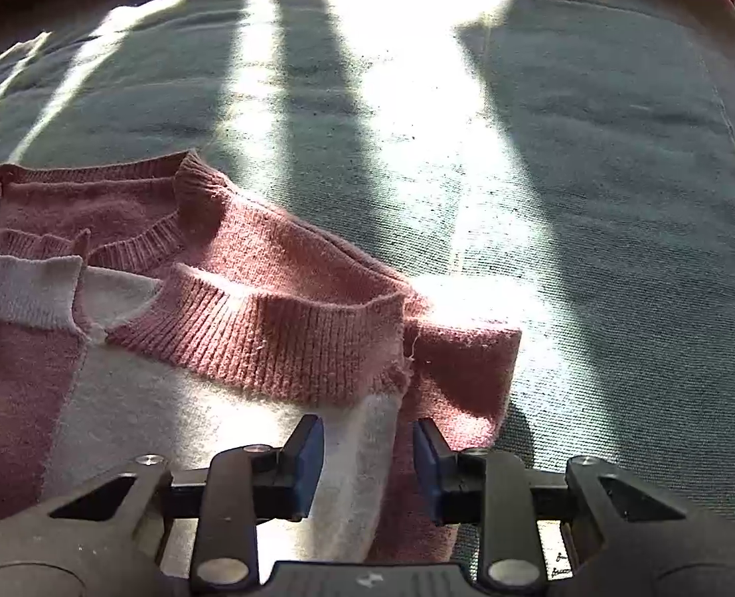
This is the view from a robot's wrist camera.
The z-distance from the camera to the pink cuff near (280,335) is 19 cm.
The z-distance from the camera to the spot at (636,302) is 21 cm.
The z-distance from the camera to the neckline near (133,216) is 25 cm.
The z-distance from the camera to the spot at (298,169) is 27 cm.
